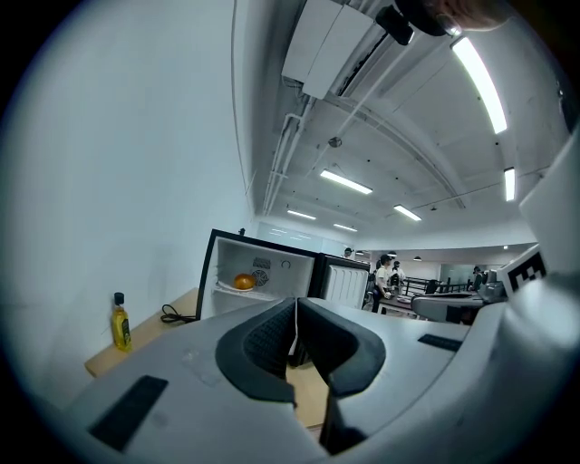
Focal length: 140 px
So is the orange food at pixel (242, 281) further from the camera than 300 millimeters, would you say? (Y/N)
Y

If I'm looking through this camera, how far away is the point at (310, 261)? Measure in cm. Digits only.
50

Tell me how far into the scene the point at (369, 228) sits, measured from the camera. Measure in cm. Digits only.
510

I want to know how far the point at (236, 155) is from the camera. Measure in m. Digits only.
1.20

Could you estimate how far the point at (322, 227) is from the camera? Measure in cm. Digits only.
516

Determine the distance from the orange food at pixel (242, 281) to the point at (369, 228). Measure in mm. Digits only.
5678

